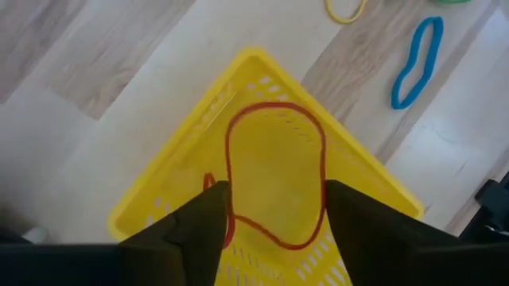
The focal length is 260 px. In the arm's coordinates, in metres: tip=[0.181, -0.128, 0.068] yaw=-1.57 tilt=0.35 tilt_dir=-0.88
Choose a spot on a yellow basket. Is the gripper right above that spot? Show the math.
Yellow basket: pixel (276, 170)
Going straight down, the gripper lands at: (240, 158)
Gap right in the picture: about 0.027 m
Gap up in the picture: about -0.010 m
Picture right, in the arm's axes = (cos(yaw), sin(yaw)) = (cos(-1.57), sin(-1.57)) = (0.001, -1.000)
Picture up, in the arm's axes = (-sin(yaw), cos(yaw)) = (1.000, 0.001)
Move = gap right * picture right + gap up * picture up = 0.027 * (0.001, -1.000) + (-0.010) * (1.000, 0.001) = (-0.010, -0.027) m
Goal = tip + move = (0.181, -0.128) + (-0.010, -0.027) = (0.171, -0.155) m
Length of the move = sqrt((-0.010)^2 + (-0.027)^2) = 0.029 m
Lined up (within 0.02 m)? 0.029 >= 0.02, so no
